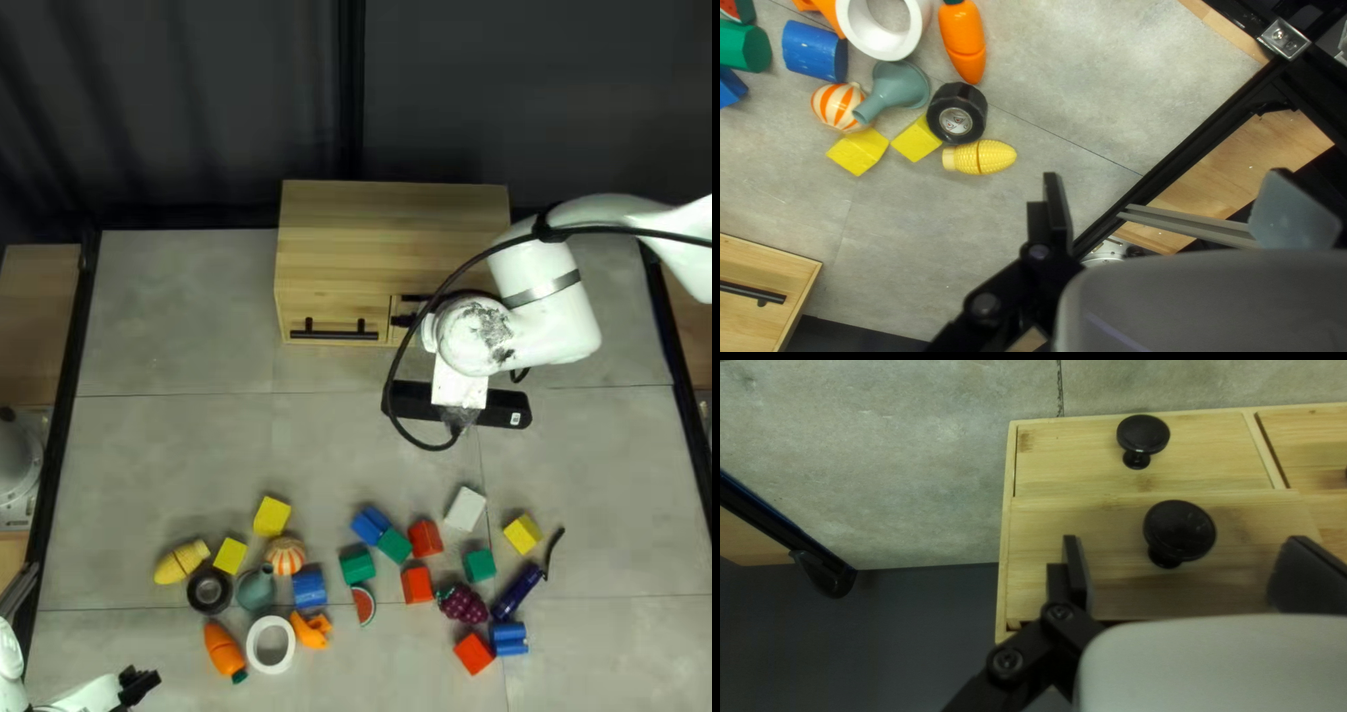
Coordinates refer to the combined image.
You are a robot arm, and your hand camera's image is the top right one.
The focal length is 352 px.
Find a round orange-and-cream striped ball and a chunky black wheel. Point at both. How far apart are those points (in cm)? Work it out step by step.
Round orange-and-cream striped ball: at (837, 105), depth ≈ 30.9 cm
Chunky black wheel: at (957, 114), depth ≈ 32.9 cm
Gap across the image ≈ 10.1 cm
Depth gap = 32.9 - 30.9 = 2.0 cm
Straight-line distance = sqrt(gap across the image^2 + depth gap^2) = sqrt(10.1^2 + 2.0^2) = 10.3 cm
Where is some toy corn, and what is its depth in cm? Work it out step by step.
Location: (979, 157)
Edge pixels: (942, 157), (1016, 157)
Span in pixels = 1016 - 942 = 74 px
Real span ≈ 7.8 cm
Distance = focal length * real span / span in pixels = 352 * 7.8 / 74 = 37.1 cm
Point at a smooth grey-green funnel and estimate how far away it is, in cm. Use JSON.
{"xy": [900, 88], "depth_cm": 32.1}
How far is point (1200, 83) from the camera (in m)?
0.33
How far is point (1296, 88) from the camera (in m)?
0.29
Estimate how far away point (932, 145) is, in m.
0.35
